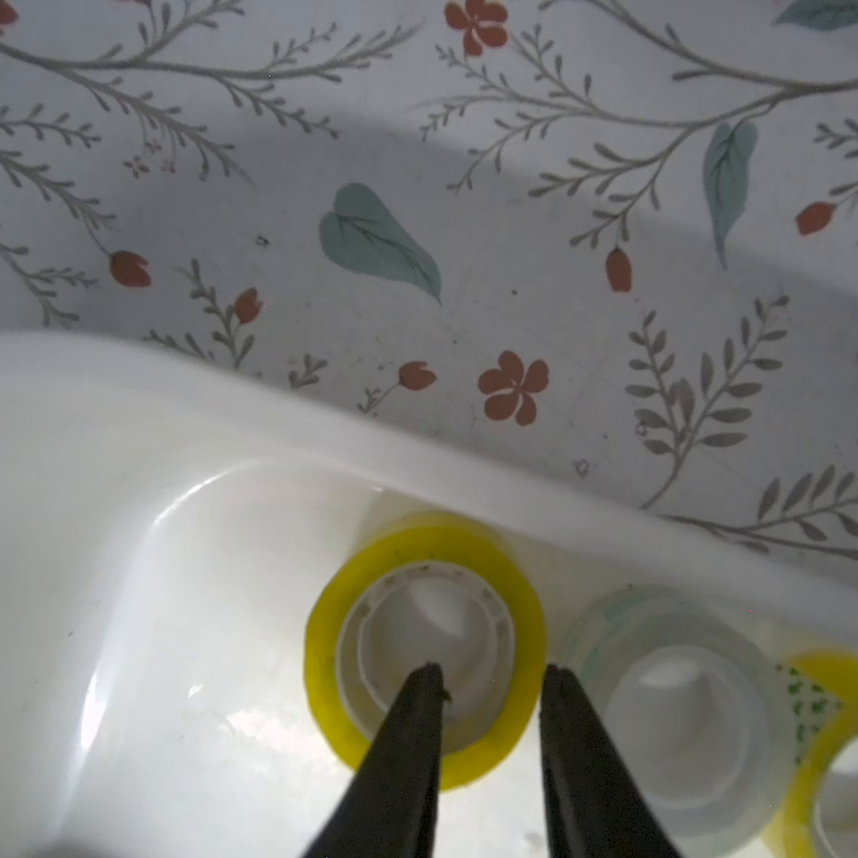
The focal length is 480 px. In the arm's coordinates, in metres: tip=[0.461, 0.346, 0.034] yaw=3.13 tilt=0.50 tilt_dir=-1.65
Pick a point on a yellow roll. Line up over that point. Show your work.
Yellow roll: at (435, 538)
Going straight down, the gripper lands at: (503, 691)
Gap right in the image ~ -0.014 m
Gap up in the image ~ 0.028 m
Image right, in the arm's axes = (cos(yaw), sin(yaw)) = (cos(3.13), sin(3.13)) = (-1.000, 0.012)
Image up, in the arm's axes = (-sin(yaw), cos(yaw)) = (-0.012, -1.000)
Move = gap right * image right + gap up * image up = -0.014 * (-1.000, 0.012) + 0.028 * (-0.012, -1.000) = (0.014, -0.028) m
New position = tip + move = (0.461, 0.346) + (0.014, -0.028) = (0.475, 0.318) m
Distance to move = sqrt(0.014**2 + (-0.028)**2) = 0.031 m
Lined up already (within 0.02 m)? 0.031 >= 0.02, so no
